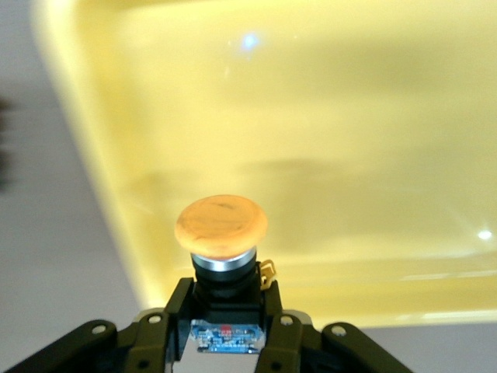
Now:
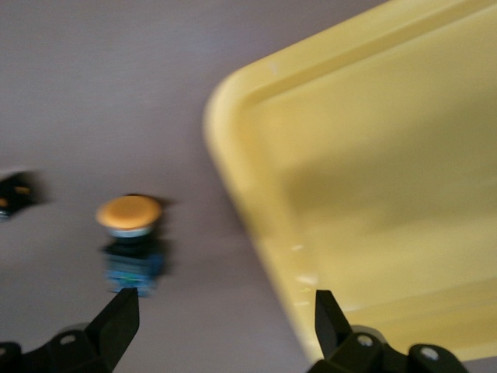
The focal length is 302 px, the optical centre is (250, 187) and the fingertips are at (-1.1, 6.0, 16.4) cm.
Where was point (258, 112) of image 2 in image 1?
[121, 19]
